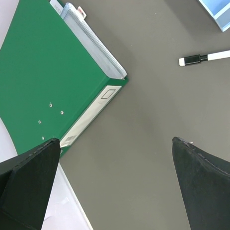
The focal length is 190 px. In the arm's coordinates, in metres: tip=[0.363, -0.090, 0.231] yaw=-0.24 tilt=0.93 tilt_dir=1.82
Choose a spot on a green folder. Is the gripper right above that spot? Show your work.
Green folder: at (47, 72)
Where the gripper would land: (183, 119)
Error right in the image ≈ -0.238 m
Error up in the image ≈ 0.089 m
Image right, in the arm's axes = (cos(yaw), sin(yaw)) = (cos(-0.24), sin(-0.24)) = (0.971, -0.238)
Image up, in the arm's axes = (-sin(yaw), cos(yaw)) = (0.238, 0.971)
Move = error right * image right + error up * image up = -0.238 * (0.971, -0.238) + 0.089 * (0.238, 0.971) = (-0.210, 0.143) m
New position = tip + move = (0.363, -0.090) + (-0.210, 0.143) = (0.153, 0.053) m
Length of the move = sqrt((-0.210)^2 + 0.143^2) = 0.254 m
Lined up (within 0.02 m)? 0.254 >= 0.02, so no
